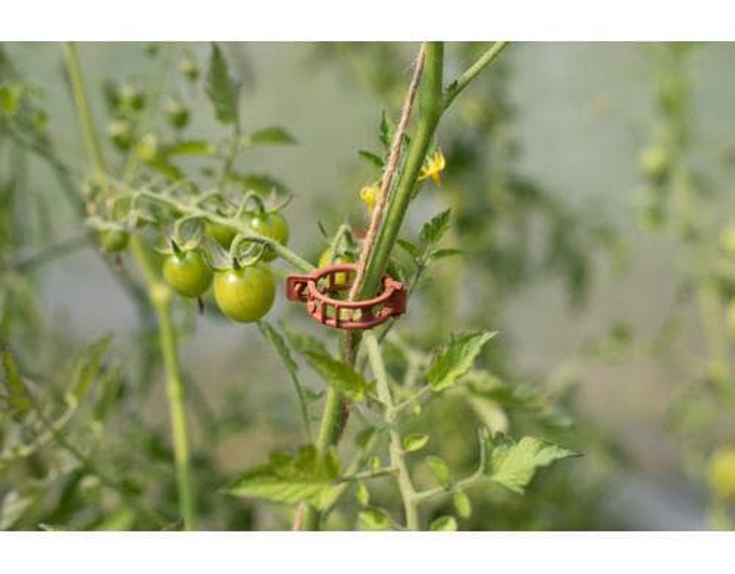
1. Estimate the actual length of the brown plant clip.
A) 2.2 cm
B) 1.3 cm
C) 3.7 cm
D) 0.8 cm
C
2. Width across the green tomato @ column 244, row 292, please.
1.9 cm
